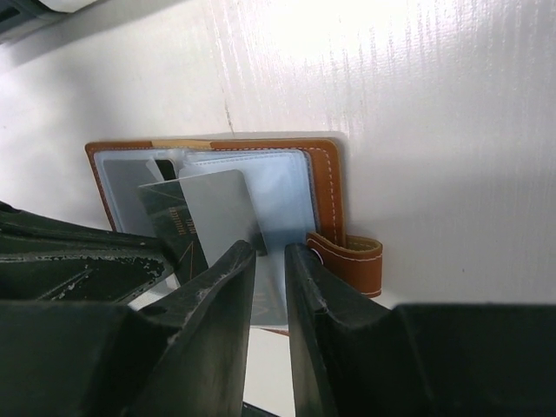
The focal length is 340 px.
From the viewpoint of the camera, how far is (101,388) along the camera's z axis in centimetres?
2.9

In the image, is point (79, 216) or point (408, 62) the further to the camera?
point (79, 216)

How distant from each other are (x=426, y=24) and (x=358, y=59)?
2.2cm

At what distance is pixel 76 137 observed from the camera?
0.693 ft

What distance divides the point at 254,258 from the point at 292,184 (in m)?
0.035

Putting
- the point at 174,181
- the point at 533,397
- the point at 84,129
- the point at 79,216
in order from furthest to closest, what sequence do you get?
the point at 79,216 > the point at 84,129 > the point at 174,181 > the point at 533,397

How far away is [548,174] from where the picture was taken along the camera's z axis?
97mm

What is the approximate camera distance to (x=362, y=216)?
5.22 inches

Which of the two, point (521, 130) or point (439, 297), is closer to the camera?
point (521, 130)

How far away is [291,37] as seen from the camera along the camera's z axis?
12.0cm

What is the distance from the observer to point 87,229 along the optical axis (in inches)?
6.61

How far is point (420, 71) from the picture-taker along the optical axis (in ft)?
0.340

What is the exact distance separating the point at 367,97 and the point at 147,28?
104 millimetres

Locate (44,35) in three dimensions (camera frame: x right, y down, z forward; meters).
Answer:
(-0.129, -0.095, 0.189)

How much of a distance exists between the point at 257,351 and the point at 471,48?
0.599ft

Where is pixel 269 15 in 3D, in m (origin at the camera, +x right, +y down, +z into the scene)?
(-0.002, -0.068, 0.121)

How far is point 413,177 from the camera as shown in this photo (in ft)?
0.383

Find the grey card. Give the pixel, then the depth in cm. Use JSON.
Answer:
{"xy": [216, 208], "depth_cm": 15.5}
